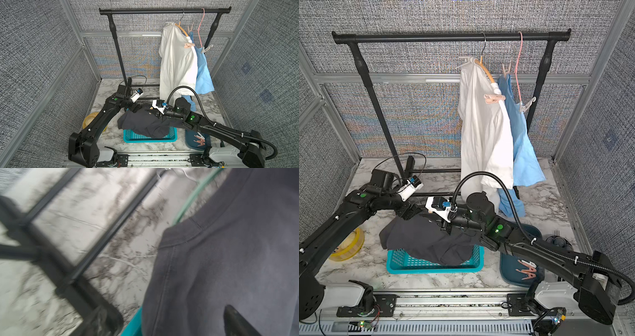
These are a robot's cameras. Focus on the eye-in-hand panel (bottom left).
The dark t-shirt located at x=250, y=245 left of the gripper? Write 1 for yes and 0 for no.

0

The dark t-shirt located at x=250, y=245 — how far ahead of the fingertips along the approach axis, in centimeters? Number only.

6.2

